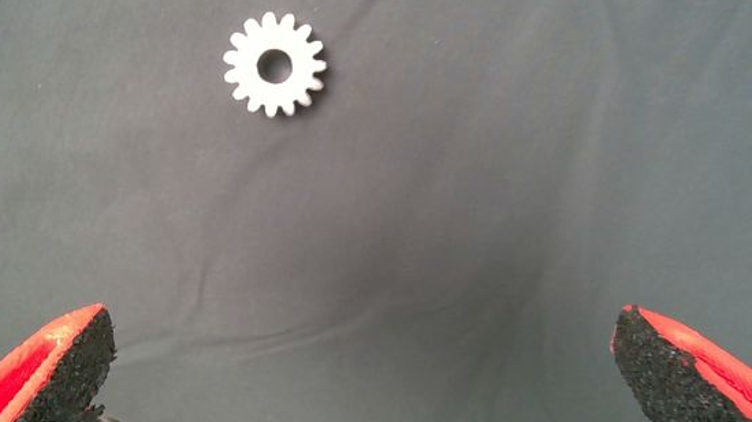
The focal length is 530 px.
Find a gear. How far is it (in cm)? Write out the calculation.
Location: (274, 36)
Opposite edges: (271, 12), (278, 108)
Apparent size = sqrt((278 - 271)**2 + (108 - 12)**2) = 96 px
Real size ~ 3.8 cm
Depth = focal length * real size / apparent size = 530 * 3.8 / 96 = 21.0 cm
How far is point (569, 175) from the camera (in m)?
0.25
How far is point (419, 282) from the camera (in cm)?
26.1
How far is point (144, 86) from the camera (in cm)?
24.1
